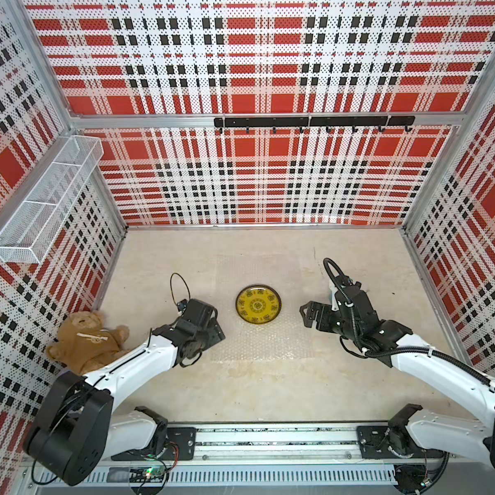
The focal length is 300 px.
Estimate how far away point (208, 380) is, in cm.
85.6
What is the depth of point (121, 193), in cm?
115.1
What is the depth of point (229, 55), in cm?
79.2
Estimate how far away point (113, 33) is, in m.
0.76
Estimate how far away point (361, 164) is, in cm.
107.1
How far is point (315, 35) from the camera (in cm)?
76.4
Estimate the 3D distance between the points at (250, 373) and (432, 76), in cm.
97.5
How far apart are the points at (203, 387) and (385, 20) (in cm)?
105.6
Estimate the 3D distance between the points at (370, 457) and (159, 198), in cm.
106.3
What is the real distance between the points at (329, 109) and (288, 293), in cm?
59.5
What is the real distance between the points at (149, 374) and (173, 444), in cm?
32.2
